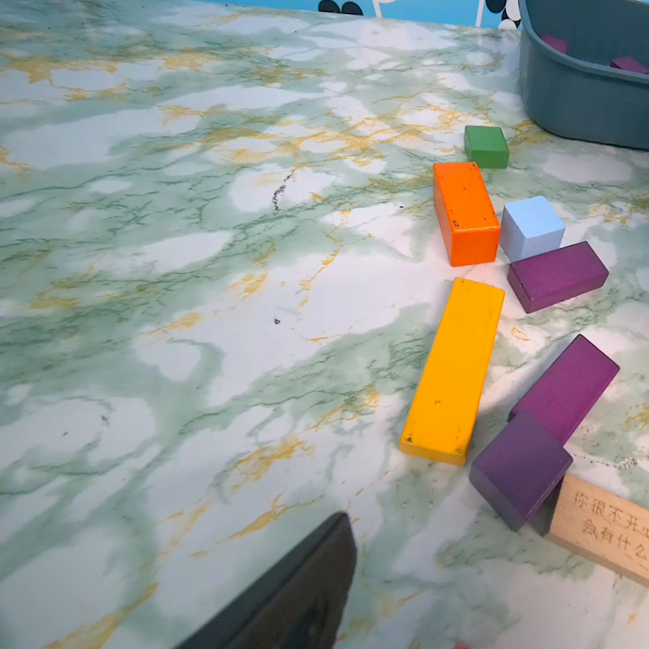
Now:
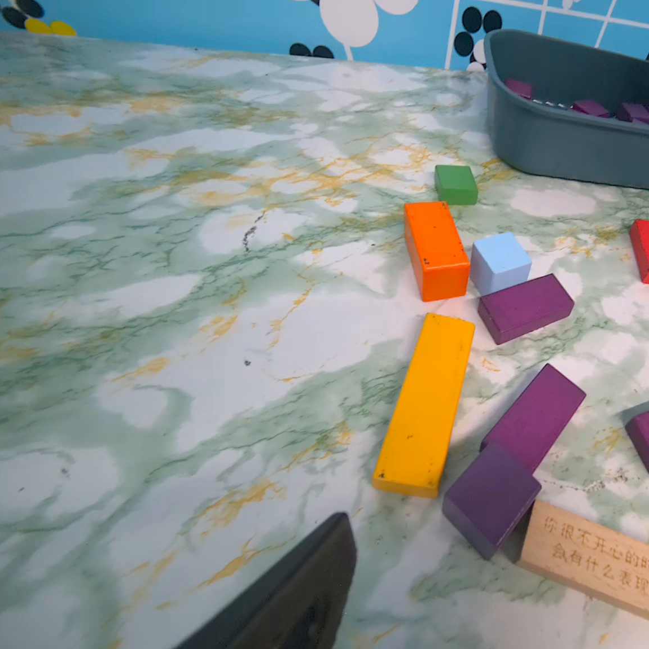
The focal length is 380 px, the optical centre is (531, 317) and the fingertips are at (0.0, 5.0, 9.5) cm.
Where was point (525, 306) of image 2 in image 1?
[556, 274]
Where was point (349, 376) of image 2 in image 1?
[376, 338]
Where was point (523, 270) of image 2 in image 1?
[556, 236]
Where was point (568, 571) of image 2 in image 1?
[598, 548]
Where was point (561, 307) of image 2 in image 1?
[595, 276]
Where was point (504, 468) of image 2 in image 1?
[533, 439]
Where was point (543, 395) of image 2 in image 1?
[574, 367]
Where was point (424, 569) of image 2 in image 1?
[450, 535]
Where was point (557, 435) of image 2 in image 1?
[588, 409]
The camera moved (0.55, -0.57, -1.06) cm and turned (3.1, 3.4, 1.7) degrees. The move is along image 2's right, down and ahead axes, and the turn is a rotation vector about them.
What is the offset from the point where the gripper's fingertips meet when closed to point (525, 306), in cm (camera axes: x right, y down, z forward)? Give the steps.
Same point in image 1: (556, 274)
Lens distortion: small, but non-square pixels can throw off triangulation
Depth by eye: about 24.8 cm
Right of the camera = (x - centre x) * depth / focal length = (525 - 531) * 24.8 / 380 = -0.4 cm
Down from the camera = (y - centre y) * depth / focal length = (306 - 317) * 24.8 / 380 = -0.7 cm
Offset = (right, down, depth) - fingertips = (-0.4, -0.7, 24.8) - (0.0, 5.0, 9.5) = (-0.4, -5.7, 15.3) cm
If I closed now, would that point be between the fingertips? no
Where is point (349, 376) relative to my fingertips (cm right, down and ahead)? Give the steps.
Same point in image 1: (376, 338)
Lens distortion: small, but non-square pixels can throw off triangulation
Depth by eye: about 20.7 cm
Right of the camera: about -10.0 cm
Down from the camera: about 3.0 cm
Offset = (right, down, depth) - fingertips = (-10.0, 3.0, 20.7) - (0.0, 5.0, 9.5) = (-10.0, -2.0, 11.2) cm
If I closed now, would that point be between the fingertips? no
